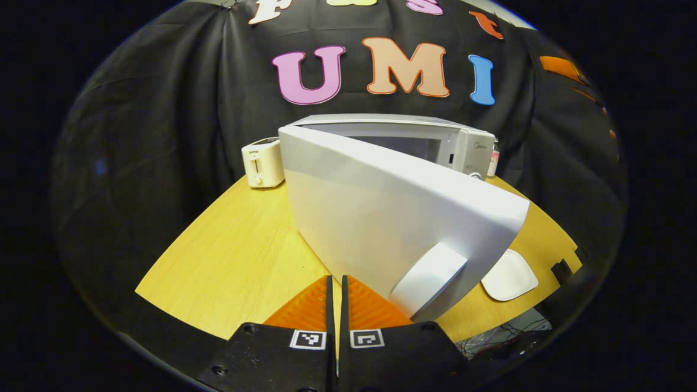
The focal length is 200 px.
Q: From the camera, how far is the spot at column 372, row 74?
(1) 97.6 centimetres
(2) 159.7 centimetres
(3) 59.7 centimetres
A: (3)
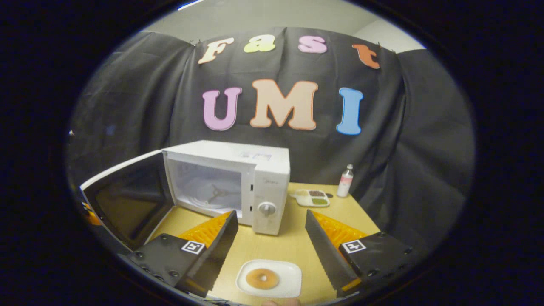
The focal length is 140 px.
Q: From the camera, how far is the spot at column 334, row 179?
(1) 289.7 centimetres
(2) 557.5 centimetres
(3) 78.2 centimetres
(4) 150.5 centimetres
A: (3)
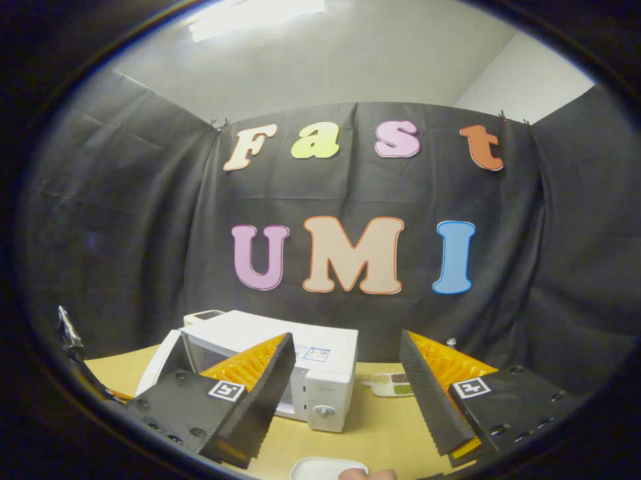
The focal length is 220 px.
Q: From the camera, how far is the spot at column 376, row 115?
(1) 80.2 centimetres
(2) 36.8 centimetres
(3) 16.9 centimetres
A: (1)
